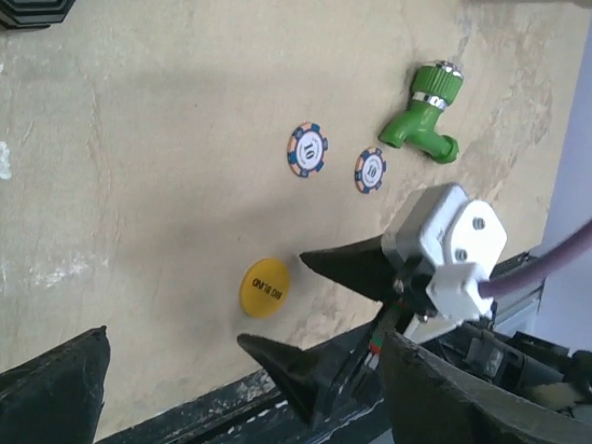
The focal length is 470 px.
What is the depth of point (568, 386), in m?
0.20
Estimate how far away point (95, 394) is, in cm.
13.2
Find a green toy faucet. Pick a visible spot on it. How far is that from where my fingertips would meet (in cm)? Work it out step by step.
Where the fingertips would meet: at (244, 339), depth ≈ 14.8 cm
Green toy faucet: at (438, 75), depth ≈ 38.6 cm
Ahead = object depth − fingertip depth = 38.6 − 14.8 = 23.8 cm
Right of the fingertips ≈ 15.0 cm
Down from the fingertips ≈ -18.1 cm
Distance = √(ahead² + right² + down²) = √(23.8² + 15.0² + (-18.1)²) = 33.5 cm
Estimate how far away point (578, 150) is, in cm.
70.3
